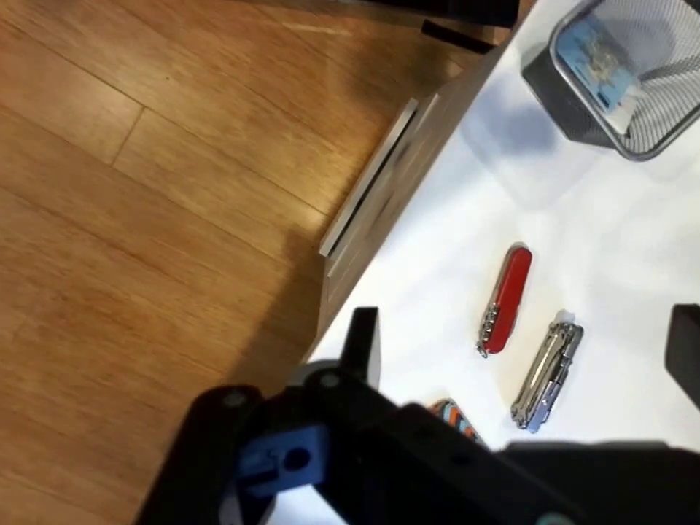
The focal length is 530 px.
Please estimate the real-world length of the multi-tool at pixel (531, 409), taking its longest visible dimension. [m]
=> 0.104m.
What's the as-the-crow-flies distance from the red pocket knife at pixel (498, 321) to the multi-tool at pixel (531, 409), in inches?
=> 3.2in.
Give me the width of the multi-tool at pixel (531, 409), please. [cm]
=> 2.8cm.
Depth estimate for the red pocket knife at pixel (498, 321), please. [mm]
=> 425mm.
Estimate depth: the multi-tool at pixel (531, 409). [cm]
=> 44.3cm.
